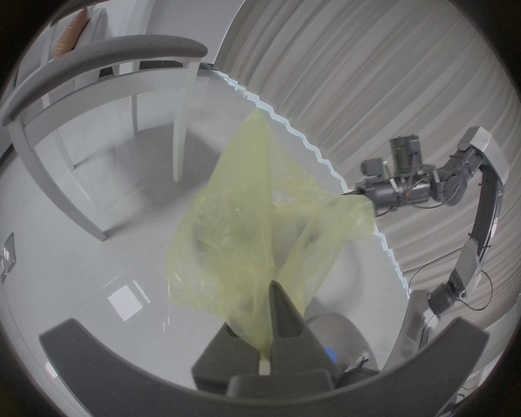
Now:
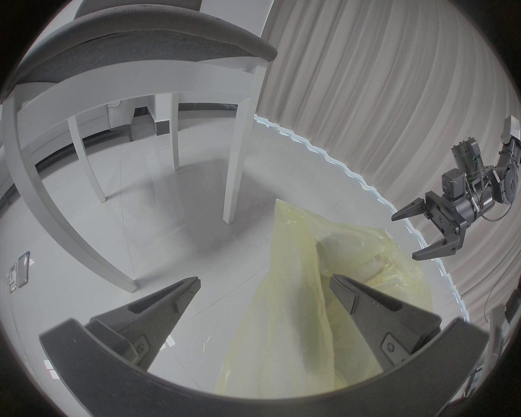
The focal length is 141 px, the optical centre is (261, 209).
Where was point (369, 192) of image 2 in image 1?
[323, 165]
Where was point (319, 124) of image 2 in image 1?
[286, 94]
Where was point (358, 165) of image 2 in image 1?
[317, 138]
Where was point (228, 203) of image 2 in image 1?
[176, 165]
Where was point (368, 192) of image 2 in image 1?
[322, 165]
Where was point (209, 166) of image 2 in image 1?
[167, 130]
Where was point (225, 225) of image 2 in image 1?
[175, 183]
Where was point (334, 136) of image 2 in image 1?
[298, 107]
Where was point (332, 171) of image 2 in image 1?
[288, 141]
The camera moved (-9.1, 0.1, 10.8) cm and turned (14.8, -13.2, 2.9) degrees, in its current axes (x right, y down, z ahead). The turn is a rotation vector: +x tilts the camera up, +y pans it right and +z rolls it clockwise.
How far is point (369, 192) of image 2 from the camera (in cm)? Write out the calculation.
Same point in image 1: (323, 165)
Lens distortion: too large to triangulate
Estimated depth ≈ 100.8 cm
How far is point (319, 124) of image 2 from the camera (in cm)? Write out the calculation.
Same point in image 1: (286, 94)
Lens distortion: too large to triangulate
Estimated depth ≈ 116.1 cm
